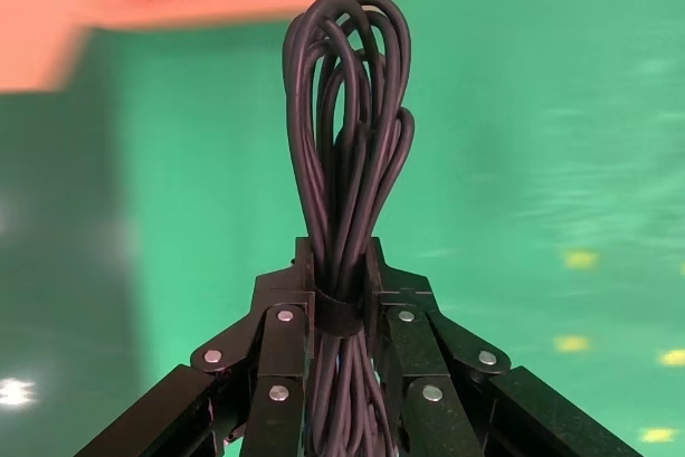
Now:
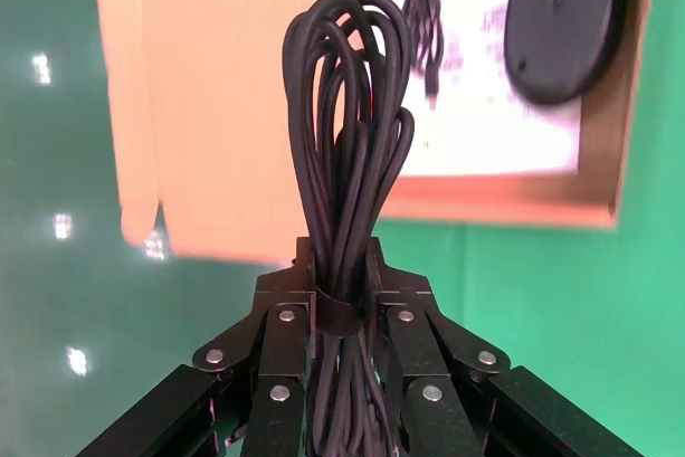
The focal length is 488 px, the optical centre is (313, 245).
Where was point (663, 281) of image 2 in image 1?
hidden
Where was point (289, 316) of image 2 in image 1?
on the gripper
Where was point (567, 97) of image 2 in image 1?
out of view
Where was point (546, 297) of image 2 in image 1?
hidden
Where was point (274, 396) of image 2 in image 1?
on the gripper
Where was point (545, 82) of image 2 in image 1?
out of view
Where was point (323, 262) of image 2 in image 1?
on the gripper
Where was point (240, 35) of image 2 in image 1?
out of view
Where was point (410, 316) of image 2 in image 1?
on the gripper
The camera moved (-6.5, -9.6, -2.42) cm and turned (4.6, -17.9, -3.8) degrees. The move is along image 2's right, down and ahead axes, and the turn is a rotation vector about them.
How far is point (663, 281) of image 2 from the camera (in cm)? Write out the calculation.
In image 1: hidden, so can't triangulate
Depth ≈ 28.4 cm
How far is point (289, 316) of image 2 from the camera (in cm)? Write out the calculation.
In image 1: it moves with the camera, so can't triangulate
Depth ≈ 12.3 cm
